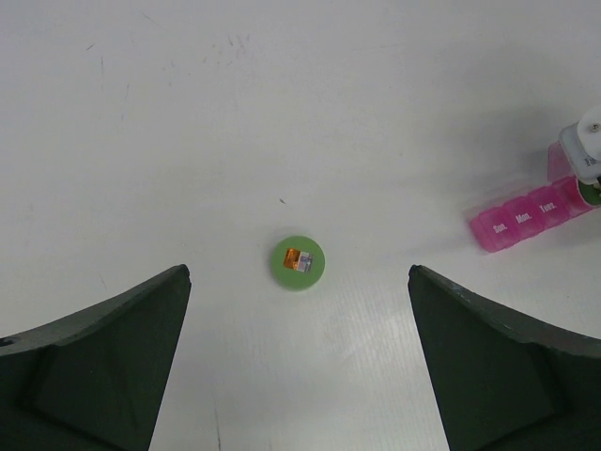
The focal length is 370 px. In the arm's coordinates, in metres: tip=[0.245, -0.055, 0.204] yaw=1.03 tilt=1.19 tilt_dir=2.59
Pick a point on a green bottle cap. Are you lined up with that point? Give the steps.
Green bottle cap: at (297, 263)
Where the gripper would land if lowered vertically: (294, 315)
Gap right in the picture ≈ 0.002 m
Gap up in the picture ≈ 0.044 m
Picture right, in the arm's axes = (cos(yaw), sin(yaw)) = (cos(1.03), sin(1.03)) = (0.515, 0.857)
Picture up, in the arm's axes = (-sin(yaw), cos(yaw)) = (-0.857, 0.515)
Move = gap right × picture right + gap up × picture up = 0.002 × (0.515, 0.857) + 0.044 × (-0.857, 0.515) = (-0.037, 0.024) m
New position = tip + move = (0.245, -0.055) + (-0.037, 0.024) = (0.208, -0.031) m
Distance to move = √((-0.037)² + 0.024²) = 0.044 m
Lined up (within 0.02 m)? 0.044 ≥ 0.02, so no
